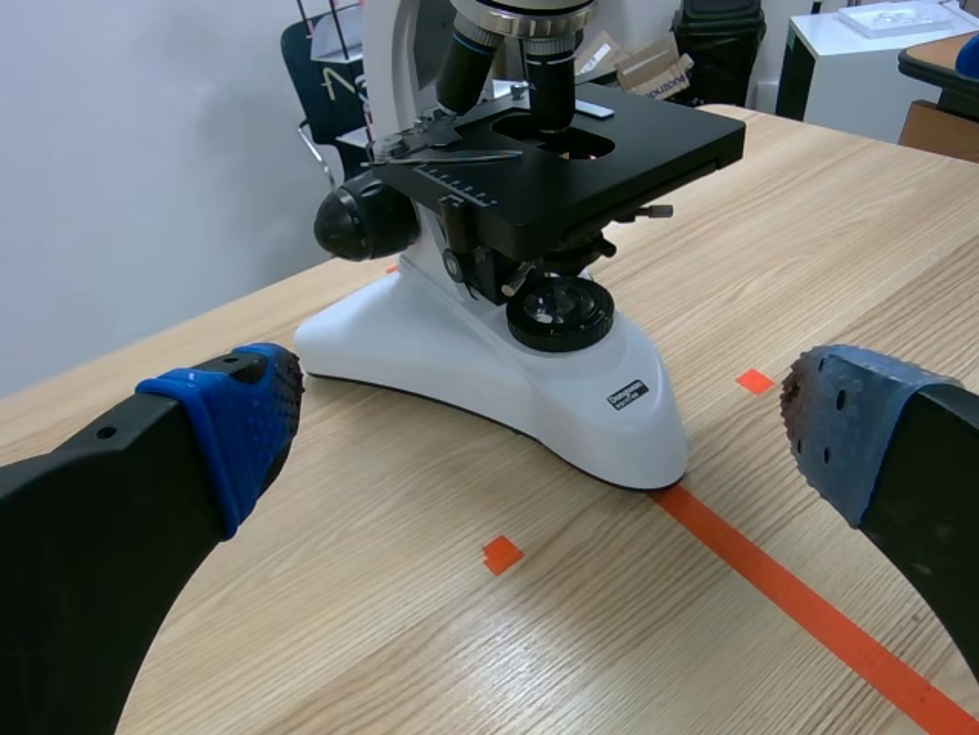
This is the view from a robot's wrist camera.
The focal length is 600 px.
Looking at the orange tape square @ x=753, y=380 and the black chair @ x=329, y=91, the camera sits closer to the orange tape square.
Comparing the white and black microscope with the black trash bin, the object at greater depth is the black trash bin.
